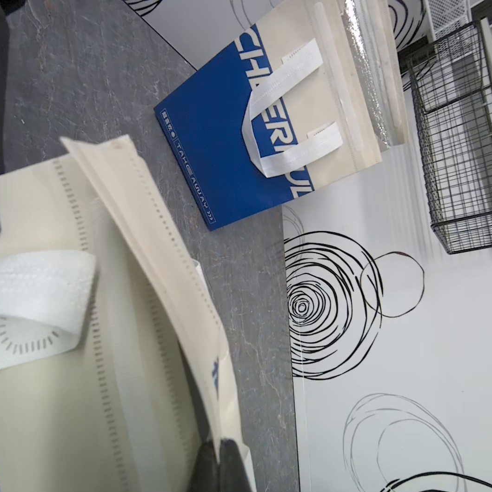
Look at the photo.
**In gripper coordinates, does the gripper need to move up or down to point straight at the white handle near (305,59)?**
Up.

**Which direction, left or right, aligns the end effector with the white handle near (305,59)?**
Right.

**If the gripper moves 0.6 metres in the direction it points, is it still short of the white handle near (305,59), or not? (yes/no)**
No.

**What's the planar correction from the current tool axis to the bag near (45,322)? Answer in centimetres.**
5.5 centimetres left; 3.2 centimetres up.

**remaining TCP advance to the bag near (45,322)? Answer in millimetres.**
Approximately 19 millimetres.

